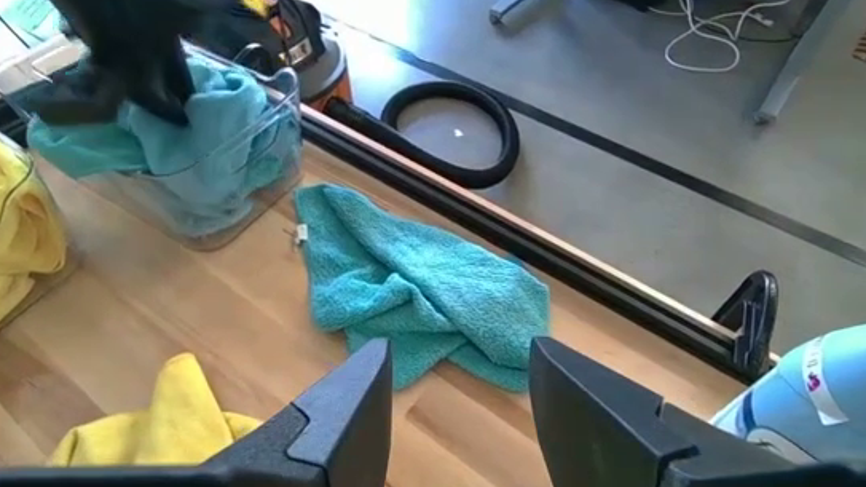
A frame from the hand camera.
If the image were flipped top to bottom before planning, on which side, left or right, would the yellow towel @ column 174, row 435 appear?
left
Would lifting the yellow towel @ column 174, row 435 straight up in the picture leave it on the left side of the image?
yes
